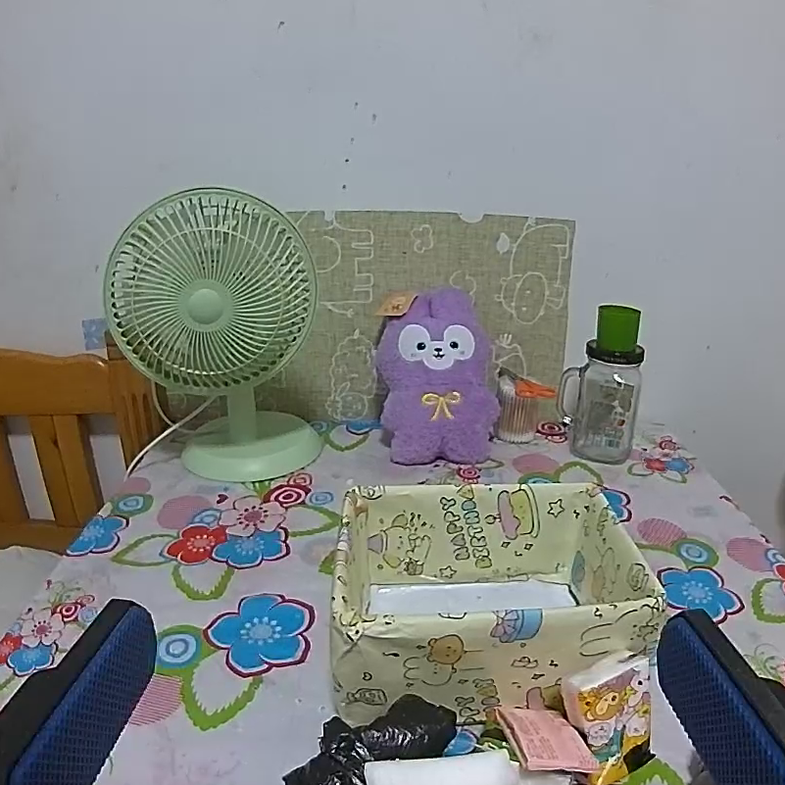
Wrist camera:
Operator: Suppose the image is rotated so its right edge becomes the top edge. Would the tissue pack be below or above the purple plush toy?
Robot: above
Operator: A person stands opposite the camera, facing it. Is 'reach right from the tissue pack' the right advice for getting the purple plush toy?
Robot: yes
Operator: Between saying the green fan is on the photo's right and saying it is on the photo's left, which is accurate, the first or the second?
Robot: the second
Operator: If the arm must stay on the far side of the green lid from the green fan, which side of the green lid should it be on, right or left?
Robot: right
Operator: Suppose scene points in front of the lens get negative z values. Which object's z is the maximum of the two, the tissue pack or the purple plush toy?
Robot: the tissue pack
